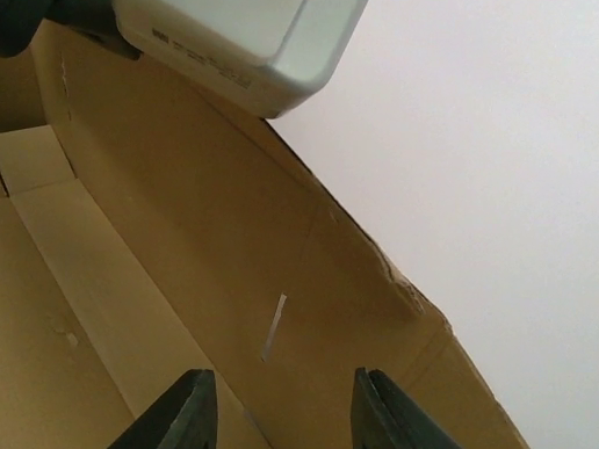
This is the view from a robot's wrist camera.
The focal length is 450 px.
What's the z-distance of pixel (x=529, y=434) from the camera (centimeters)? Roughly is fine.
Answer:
46 cm
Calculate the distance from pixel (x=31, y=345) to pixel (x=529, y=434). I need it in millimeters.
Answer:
463 mm
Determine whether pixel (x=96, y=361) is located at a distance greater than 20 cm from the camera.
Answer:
yes
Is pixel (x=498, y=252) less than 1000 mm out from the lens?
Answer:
yes
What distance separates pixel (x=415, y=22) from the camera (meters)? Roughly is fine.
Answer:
0.53 m
